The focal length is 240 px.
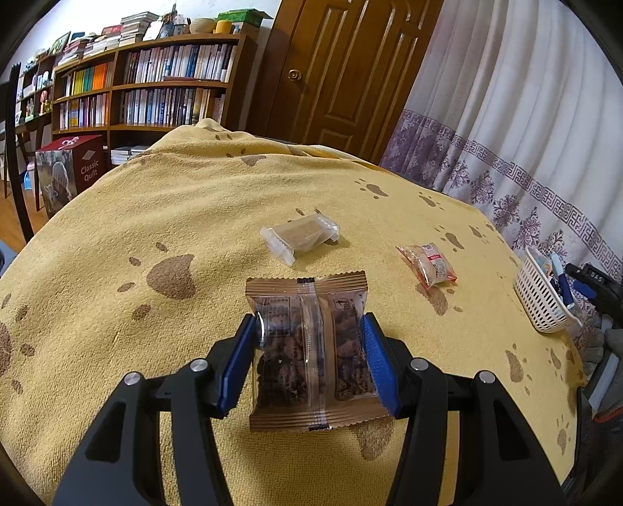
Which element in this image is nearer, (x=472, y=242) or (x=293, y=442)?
(x=293, y=442)

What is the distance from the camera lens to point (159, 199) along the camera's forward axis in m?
0.197

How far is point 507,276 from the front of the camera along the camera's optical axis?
33.2cm

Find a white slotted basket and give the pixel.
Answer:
[539,299]

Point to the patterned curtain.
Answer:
(526,116)

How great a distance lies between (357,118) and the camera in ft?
3.822

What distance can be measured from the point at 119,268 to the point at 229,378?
129mm

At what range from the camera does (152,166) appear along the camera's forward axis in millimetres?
230

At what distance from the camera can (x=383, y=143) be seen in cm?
124.3

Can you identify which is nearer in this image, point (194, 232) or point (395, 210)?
point (194, 232)

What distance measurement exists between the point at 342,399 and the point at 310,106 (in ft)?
4.488

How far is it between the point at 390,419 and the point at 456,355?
98mm

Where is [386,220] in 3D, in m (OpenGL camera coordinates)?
(0.110, 0.052, -0.327)

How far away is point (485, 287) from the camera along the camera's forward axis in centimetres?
27.8

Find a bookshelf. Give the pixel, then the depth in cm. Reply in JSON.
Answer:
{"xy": [155, 85], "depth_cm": 81.7}

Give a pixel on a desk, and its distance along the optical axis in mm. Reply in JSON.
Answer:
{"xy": [194, 218], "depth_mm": 197}

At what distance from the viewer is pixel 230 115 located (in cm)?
100.6

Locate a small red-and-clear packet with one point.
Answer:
(426, 265)

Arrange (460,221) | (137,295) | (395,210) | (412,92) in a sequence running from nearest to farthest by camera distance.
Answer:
(137,295), (395,210), (460,221), (412,92)

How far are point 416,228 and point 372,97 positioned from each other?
44.72 inches

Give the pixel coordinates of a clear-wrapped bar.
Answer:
(300,237)

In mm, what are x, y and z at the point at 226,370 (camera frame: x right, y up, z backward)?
(-28, -39, -72)

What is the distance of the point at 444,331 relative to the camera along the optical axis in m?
0.194
